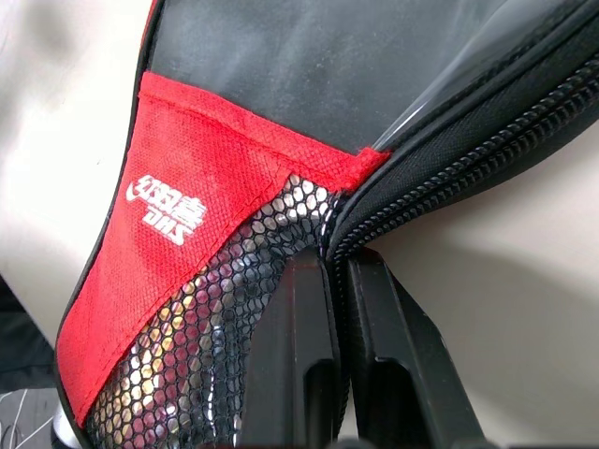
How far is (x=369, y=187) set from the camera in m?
0.080

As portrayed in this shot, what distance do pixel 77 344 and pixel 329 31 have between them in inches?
5.38

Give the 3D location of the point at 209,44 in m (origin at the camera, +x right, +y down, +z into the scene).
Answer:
(-0.030, -0.064, 0.128)

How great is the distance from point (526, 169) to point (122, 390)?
0.129 m

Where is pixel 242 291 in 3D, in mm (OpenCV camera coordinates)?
(-15, 18, 102)

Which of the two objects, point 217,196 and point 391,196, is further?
point 217,196

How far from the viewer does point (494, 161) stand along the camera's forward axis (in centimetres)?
7.3

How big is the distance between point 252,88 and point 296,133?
0.98 inches

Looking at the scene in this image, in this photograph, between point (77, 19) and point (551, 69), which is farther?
point (77, 19)

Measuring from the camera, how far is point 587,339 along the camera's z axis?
0.076 metres

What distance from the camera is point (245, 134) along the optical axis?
0.110 meters

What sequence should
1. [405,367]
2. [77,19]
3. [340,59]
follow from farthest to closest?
[77,19], [340,59], [405,367]

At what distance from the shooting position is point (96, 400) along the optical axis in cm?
12.3

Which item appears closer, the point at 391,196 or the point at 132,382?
the point at 391,196

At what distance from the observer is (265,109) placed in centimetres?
11.0

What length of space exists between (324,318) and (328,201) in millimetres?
33

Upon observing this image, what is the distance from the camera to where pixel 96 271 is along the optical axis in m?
0.136

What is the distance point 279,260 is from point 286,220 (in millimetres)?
11

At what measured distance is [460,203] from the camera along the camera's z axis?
0.266ft

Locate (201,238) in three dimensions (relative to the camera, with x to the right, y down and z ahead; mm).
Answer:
(-28, 4, 110)

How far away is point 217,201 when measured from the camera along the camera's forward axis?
0.109 m

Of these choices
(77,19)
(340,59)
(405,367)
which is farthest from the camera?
(77,19)
